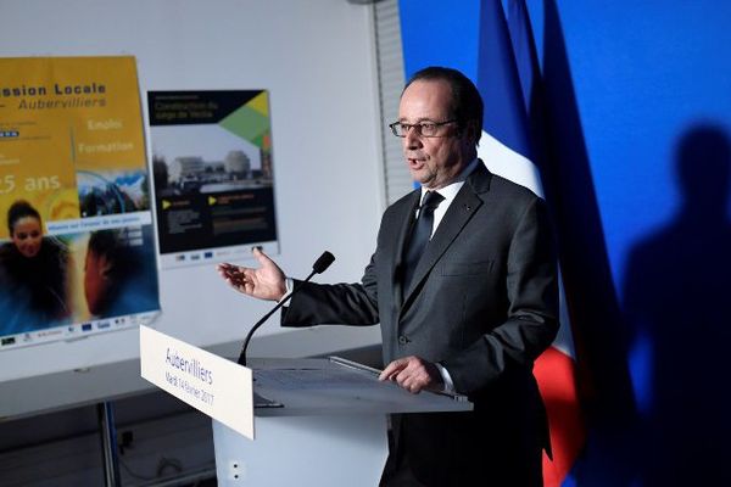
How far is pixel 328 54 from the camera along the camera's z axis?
4.07 metres

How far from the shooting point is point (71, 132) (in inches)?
134

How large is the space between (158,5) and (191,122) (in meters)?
0.51

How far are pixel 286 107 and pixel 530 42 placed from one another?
1.55 m

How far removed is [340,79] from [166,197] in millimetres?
1058

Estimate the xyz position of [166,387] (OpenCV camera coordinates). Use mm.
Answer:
(-389, 282, 1658)

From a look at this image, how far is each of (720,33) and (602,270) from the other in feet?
2.55

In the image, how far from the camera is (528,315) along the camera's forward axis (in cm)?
167

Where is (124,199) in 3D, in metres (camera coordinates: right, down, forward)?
(-1.00, -0.18, 3.53)

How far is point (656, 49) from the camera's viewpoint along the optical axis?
236cm

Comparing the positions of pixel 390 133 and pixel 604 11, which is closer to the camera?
pixel 604 11

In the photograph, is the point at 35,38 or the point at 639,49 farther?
the point at 35,38

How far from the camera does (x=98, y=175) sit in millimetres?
3465

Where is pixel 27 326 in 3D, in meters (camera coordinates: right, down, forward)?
(-1.32, 0.33, 3.32)

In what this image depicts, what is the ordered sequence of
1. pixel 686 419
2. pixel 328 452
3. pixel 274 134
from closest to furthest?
pixel 328 452
pixel 686 419
pixel 274 134

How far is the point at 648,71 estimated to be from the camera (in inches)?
94.3

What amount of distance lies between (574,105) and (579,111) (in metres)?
0.03

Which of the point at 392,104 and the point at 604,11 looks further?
the point at 392,104

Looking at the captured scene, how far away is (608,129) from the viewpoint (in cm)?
254

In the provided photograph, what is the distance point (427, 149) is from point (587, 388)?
3.86 ft

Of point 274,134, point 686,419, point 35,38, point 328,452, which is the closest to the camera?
point 328,452

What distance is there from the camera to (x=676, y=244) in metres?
2.37

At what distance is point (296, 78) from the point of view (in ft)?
13.1
